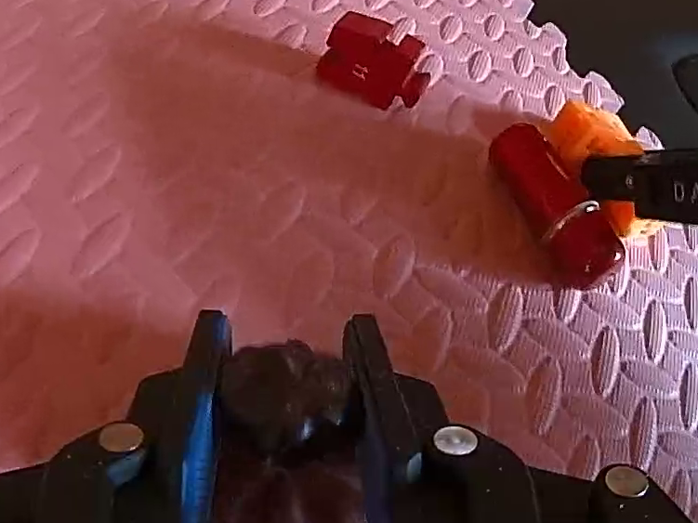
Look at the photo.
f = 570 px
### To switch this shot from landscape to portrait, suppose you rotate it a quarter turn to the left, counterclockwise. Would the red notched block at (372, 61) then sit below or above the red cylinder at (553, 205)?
below

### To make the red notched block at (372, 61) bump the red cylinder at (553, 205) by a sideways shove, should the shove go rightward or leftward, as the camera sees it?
rightward

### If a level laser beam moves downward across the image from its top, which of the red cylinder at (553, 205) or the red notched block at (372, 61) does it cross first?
the red notched block

